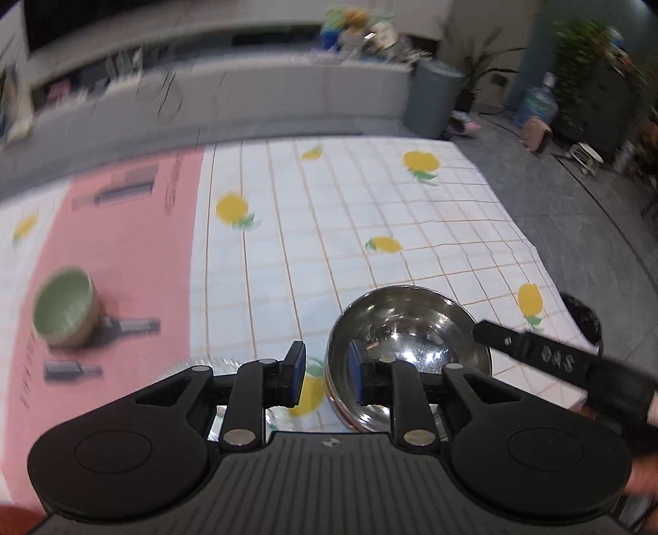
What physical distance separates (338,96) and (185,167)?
1.177m

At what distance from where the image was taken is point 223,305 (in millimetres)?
322

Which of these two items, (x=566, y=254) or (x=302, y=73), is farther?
(x=302, y=73)

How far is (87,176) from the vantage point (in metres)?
0.442

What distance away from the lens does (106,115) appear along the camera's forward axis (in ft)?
3.426

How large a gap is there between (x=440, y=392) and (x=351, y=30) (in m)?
1.670

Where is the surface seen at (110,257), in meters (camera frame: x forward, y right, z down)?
(0.342, -0.297, -0.024)

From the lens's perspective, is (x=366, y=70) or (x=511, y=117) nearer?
(x=366, y=70)

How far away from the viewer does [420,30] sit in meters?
1.283

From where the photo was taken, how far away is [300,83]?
1.258 m

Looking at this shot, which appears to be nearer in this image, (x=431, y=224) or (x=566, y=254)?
(x=431, y=224)

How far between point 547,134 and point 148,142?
2297 mm

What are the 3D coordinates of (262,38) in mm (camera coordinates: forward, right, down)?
(1219, -339, -1231)

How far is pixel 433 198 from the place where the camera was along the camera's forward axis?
18.53 inches

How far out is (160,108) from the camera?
3.704ft

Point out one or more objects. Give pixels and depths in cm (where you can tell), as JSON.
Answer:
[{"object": "clear patterned glass plate", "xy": [213, 364]}, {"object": "green ceramic bowl", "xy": [63, 310]}, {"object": "dark bin", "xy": [583, 321], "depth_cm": 54.9}, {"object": "shiny steel bowl", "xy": [406, 333]}]

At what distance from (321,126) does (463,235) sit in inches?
46.23

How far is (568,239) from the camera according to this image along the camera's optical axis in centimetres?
108.3
